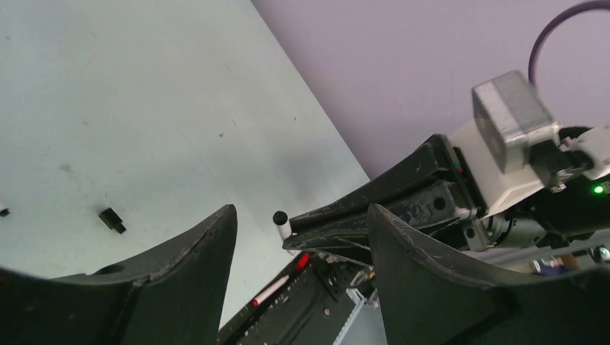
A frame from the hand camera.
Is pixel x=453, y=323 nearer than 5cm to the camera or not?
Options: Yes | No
No
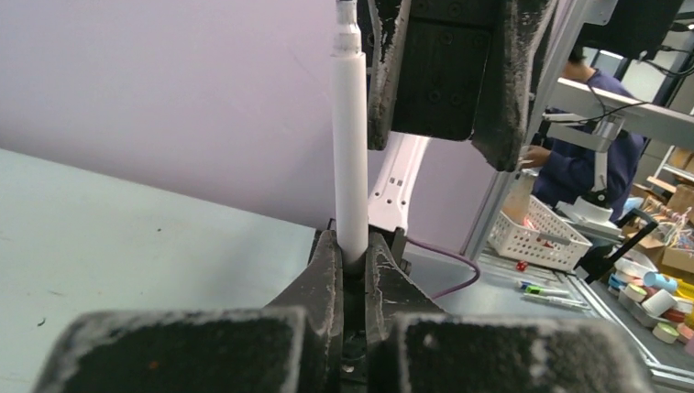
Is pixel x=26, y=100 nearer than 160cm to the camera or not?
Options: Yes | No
Yes
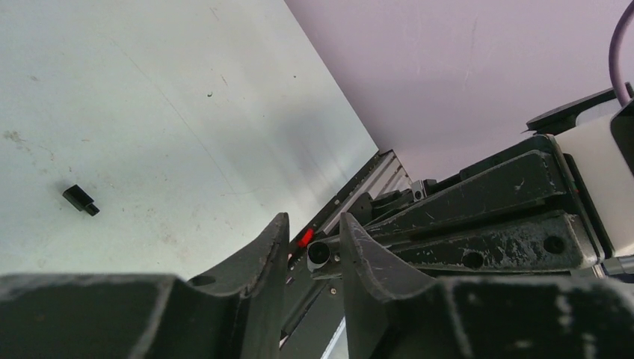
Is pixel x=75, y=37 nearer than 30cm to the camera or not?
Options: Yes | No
No
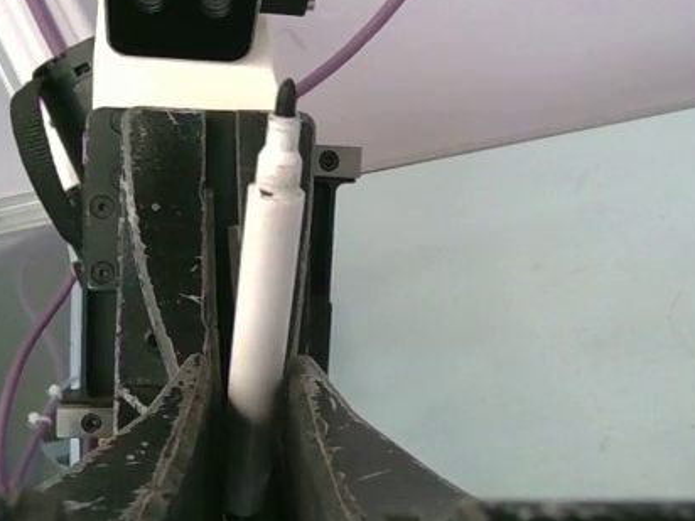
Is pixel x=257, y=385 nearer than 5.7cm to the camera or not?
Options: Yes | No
No
